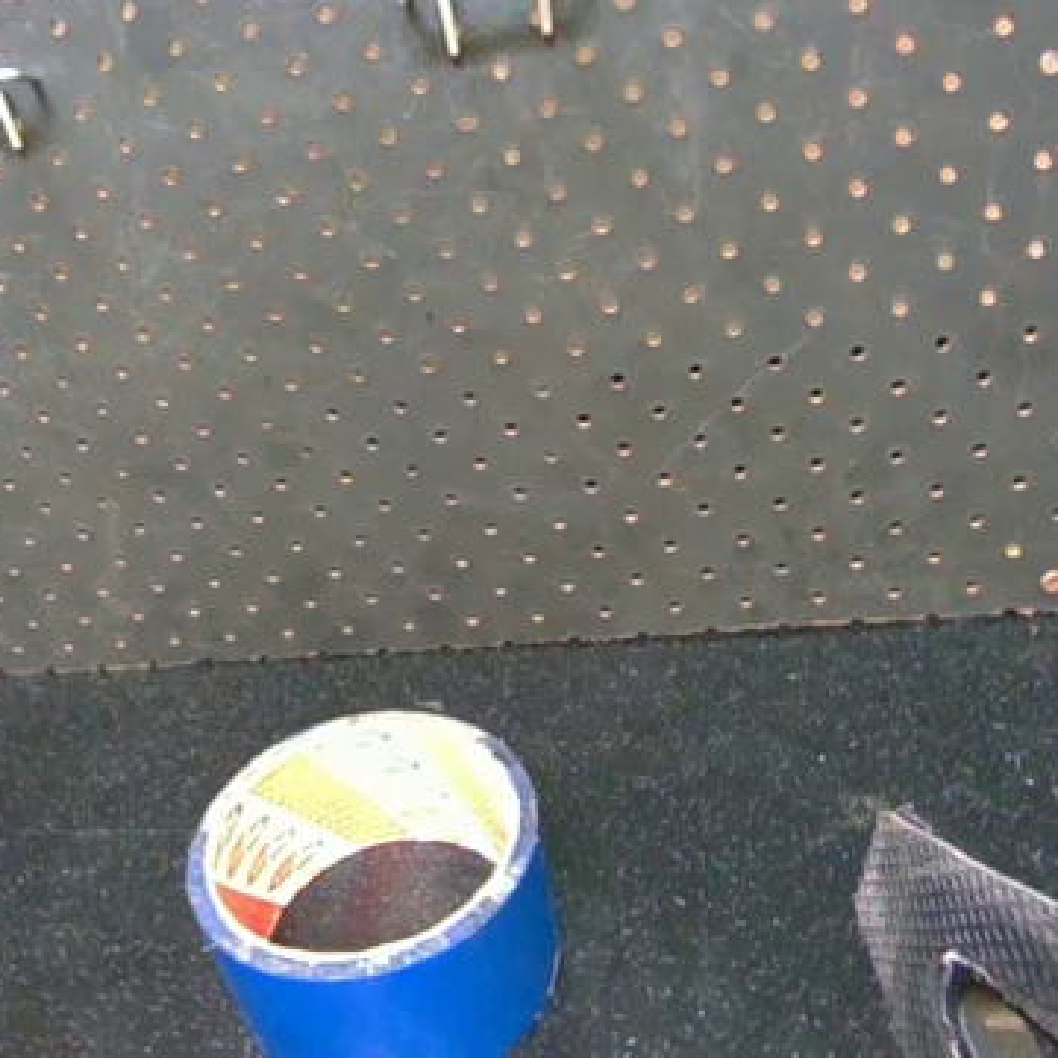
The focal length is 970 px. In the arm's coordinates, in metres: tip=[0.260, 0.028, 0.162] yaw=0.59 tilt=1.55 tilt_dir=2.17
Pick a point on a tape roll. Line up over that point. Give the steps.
Tape roll: at (371, 886)
Where the gripper would land: below the picture
Gap right in the picture: about -0.048 m
Gap up in the picture: about 0.131 m
Picture right, in the arm's axes = (cos(yaw), sin(yaw)) = (cos(0.59), sin(0.59)) = (0.831, 0.556)
Picture up, in the arm's axes = (-sin(yaw), cos(yaw)) = (-0.556, 0.831)
Move = gap right * picture right + gap up * picture up = -0.048 * (0.831, 0.556) + 0.131 * (-0.556, 0.831) = (-0.113, 0.082) m
Target = tip + move = (0.260, 0.028) + (-0.113, 0.082) = (0.147, 0.110) m
Length of the move = sqrt((-0.113)^2 + 0.082^2) = 0.140 m
Lined up already (within 0.02 m)? 0.140 >= 0.02, so no
